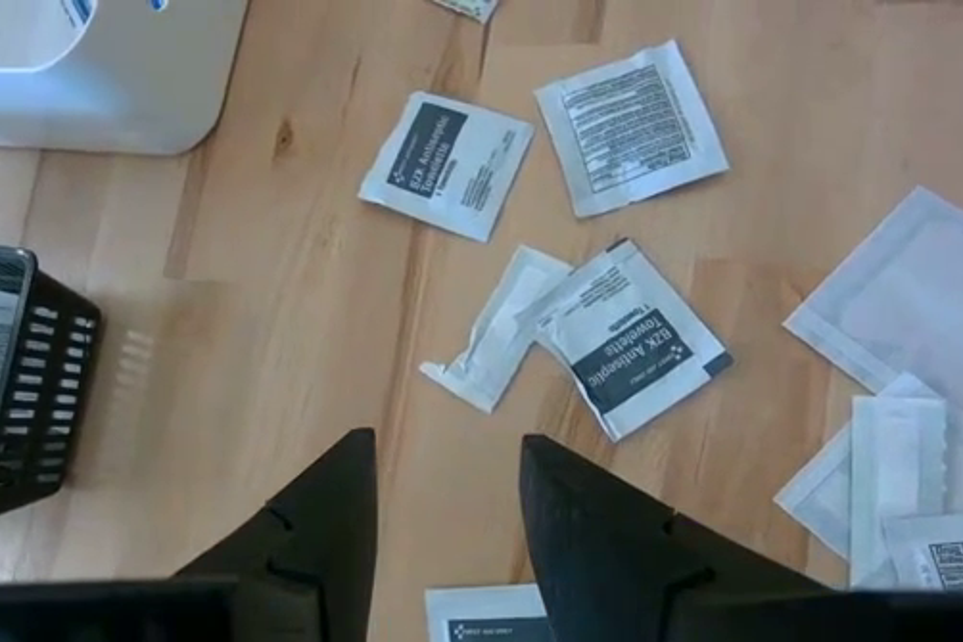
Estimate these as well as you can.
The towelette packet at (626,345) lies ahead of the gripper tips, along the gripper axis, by 4.1in.
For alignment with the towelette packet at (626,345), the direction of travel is right.
